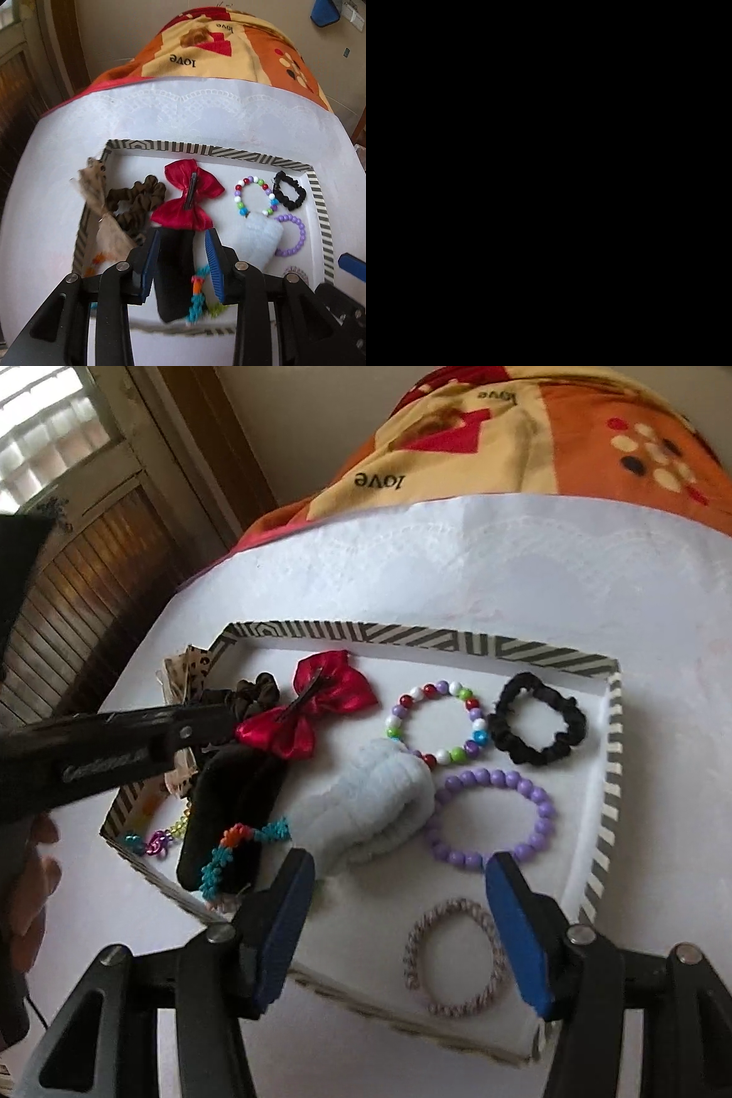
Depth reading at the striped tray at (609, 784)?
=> 16.7 cm
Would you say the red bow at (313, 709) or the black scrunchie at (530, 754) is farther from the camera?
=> the red bow
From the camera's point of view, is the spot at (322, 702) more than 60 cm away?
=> no
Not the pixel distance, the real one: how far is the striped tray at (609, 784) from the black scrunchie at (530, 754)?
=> 5.1 cm
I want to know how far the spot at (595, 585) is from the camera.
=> 24.1 cm
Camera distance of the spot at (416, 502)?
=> 32.0 cm
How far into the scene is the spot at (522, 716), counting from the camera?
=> 23.1 cm
